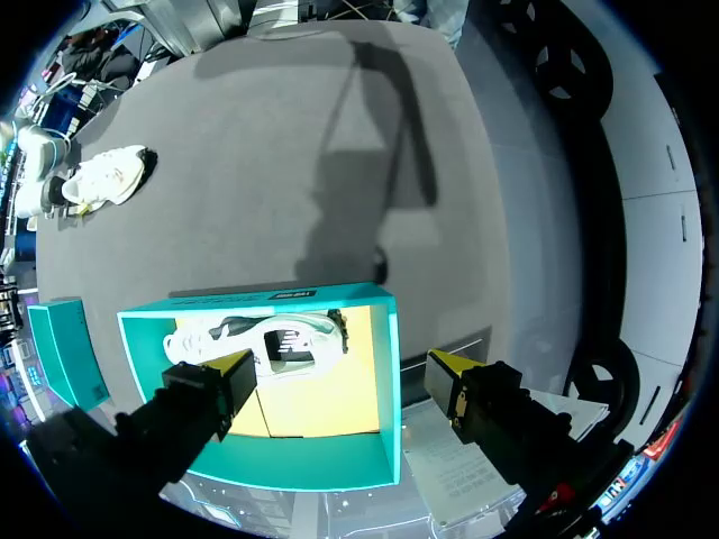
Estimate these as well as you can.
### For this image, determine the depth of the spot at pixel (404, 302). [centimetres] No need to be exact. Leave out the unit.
37

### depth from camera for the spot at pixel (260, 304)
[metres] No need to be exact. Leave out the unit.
0.23

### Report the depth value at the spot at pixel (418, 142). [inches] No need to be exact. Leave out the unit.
14

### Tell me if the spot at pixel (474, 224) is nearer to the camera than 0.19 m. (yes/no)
No.

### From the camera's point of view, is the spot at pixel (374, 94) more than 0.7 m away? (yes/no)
No.

